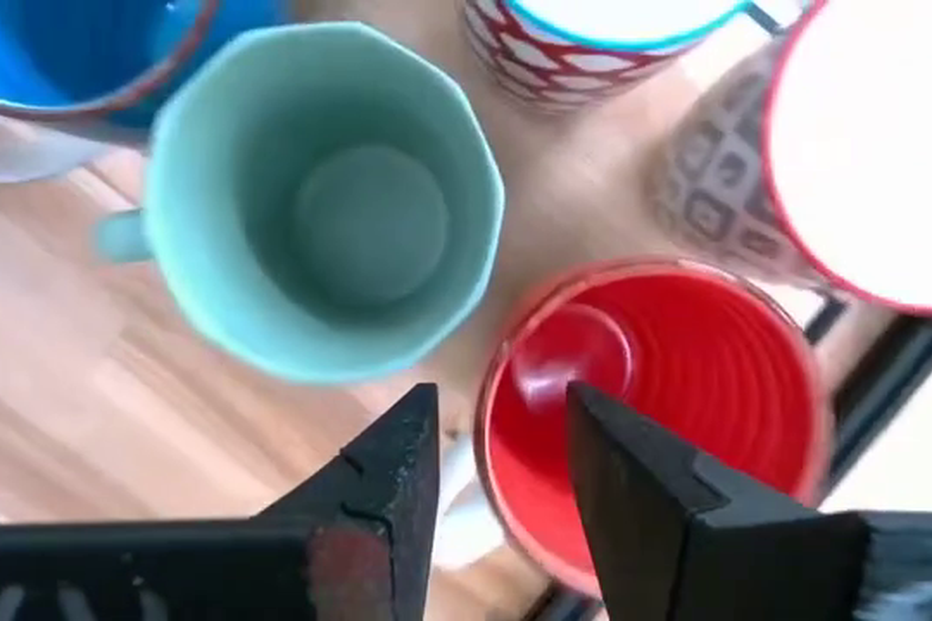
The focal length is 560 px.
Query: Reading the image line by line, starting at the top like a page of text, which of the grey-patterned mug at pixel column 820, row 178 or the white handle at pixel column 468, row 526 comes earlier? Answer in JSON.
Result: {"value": "the grey-patterned mug"}
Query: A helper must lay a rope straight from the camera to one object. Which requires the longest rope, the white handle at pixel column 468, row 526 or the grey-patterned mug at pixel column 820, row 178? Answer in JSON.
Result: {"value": "the white handle"}
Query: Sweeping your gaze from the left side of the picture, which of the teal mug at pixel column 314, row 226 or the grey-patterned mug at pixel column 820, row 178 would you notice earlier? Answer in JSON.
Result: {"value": "the teal mug"}
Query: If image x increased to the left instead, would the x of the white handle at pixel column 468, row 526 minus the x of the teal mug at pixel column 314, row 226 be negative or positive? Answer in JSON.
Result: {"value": "negative"}
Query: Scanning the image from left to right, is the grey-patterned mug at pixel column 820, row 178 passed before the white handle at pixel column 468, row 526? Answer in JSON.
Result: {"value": "no"}
